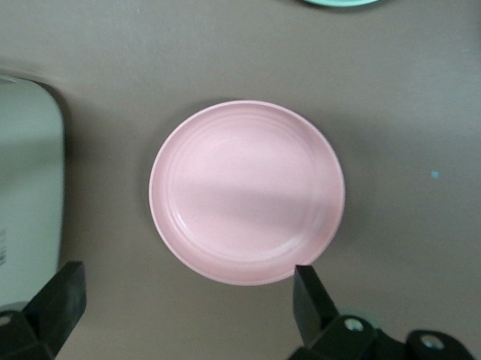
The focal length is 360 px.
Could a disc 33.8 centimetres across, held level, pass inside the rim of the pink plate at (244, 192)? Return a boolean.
False

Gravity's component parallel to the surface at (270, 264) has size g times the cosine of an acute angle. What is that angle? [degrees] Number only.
67

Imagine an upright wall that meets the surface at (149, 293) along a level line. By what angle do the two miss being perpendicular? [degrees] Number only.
0

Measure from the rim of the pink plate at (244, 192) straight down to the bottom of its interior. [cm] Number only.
1.5

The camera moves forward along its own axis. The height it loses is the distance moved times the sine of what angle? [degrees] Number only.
73

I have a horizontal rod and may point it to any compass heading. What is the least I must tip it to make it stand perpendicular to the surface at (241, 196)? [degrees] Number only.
89

